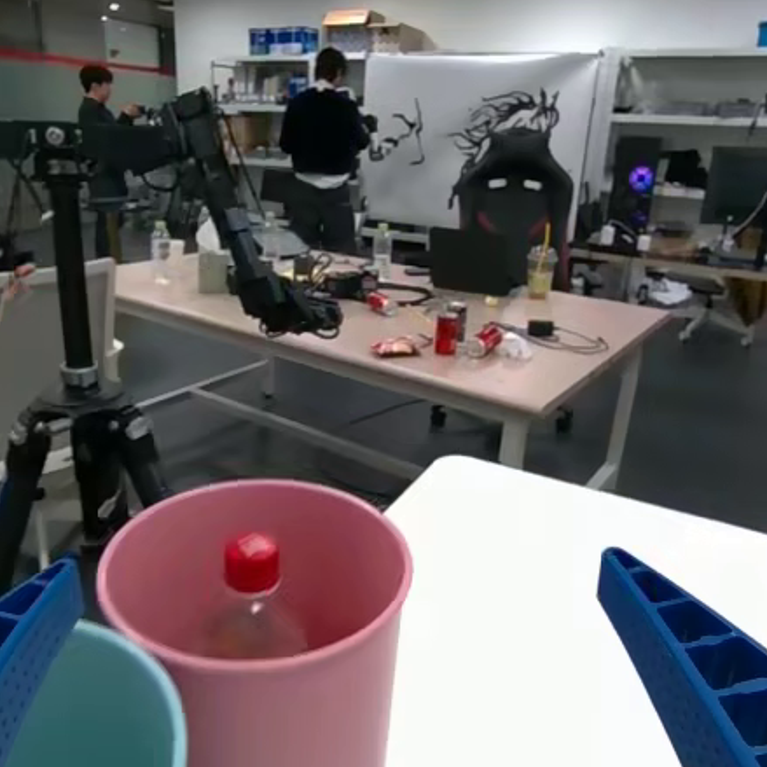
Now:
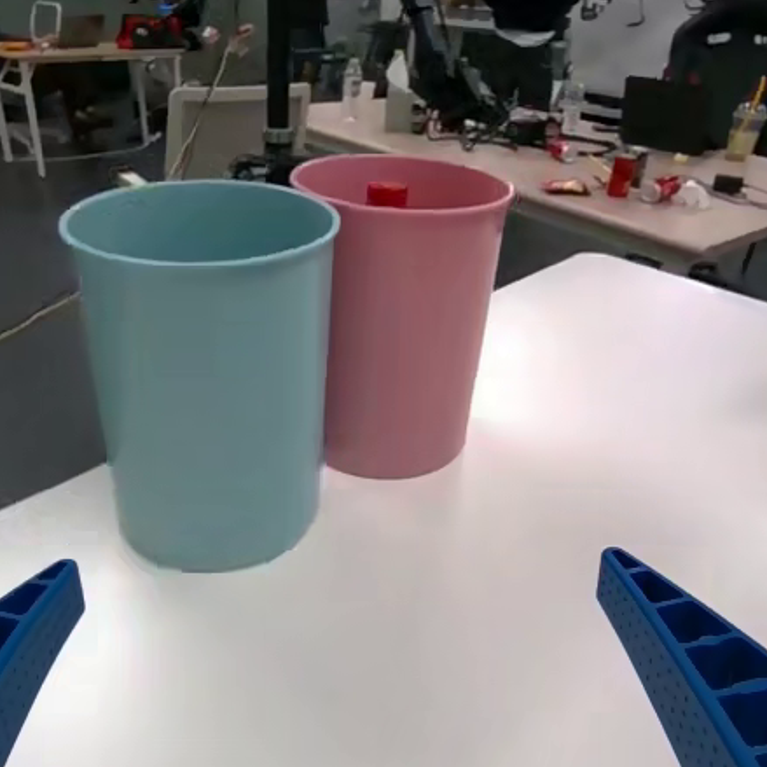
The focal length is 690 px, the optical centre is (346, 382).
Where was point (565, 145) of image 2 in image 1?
[384, 298]
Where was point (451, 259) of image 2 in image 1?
[351, 693]
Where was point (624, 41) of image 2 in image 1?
[410, 176]
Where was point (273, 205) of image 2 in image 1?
[75, 655]
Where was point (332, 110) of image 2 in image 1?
[142, 272]
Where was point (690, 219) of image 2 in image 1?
[519, 373]
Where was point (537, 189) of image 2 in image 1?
[368, 354]
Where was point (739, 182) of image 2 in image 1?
[550, 325]
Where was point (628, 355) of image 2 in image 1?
[527, 615]
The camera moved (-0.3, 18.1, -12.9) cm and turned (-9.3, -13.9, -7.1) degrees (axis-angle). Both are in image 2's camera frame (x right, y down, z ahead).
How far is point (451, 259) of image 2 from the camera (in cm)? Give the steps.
In image 1: (351, 693)
Lens distortion: small
With the camera's turn undone = (351, 693) rotated by (9.3, 13.9, 7.1) degrees = (486, 581)
Disparity in y = 581 − 259 = 322 px
Pixels from centre = 581 − 382 = 199 px
Depth = (focal length × move down − pixels from centre × move ahead) ÷ disparity = (690 × 18.1 − 199 × (-12.9)) ÷ 322 = (12489 − (-2567.1)) ÷ 322 = 15056.1 ÷ 322 = 46.8 cm
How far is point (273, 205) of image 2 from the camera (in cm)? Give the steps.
In image 1: (75, 655)
Lens distortion: small
With the camera's turn undone = (75, 655) rotated by (9.3, 13.9, 7.1) degrees = (241, 498)
Disparity in y = 498 − 205 = 293 px
Pixels from centre = 498 − 382 = 116 px
Depth = (focal length × move down − pixels from centre × move ahead) ÷ disparity = (690 × 18.1 − 116 × (-12.9)) ÷ 293 = (12489 − (-1496.4)) ÷ 293 = 13985.4 ÷ 293 = 47.7 cm
